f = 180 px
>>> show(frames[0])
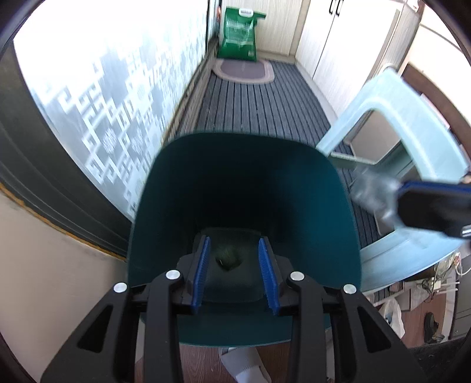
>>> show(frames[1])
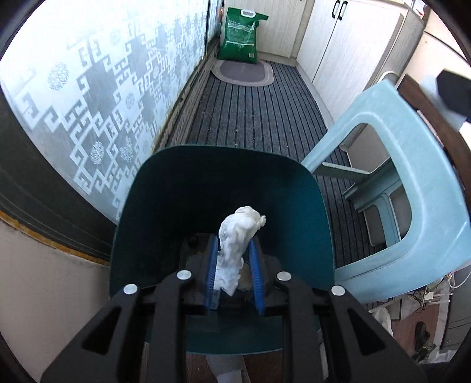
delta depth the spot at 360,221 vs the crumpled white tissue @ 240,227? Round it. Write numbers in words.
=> thirty-nine centimetres
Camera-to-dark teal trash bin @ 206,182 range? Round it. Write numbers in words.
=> twenty-seven centimetres
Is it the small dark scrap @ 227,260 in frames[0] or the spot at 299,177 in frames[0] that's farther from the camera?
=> the small dark scrap @ 227,260 in frames[0]
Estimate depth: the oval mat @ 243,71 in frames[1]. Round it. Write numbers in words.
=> ninety-one centimetres
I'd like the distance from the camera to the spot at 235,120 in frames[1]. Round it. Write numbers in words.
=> sixty-six centimetres
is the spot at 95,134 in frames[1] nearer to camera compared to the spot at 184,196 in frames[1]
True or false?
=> true
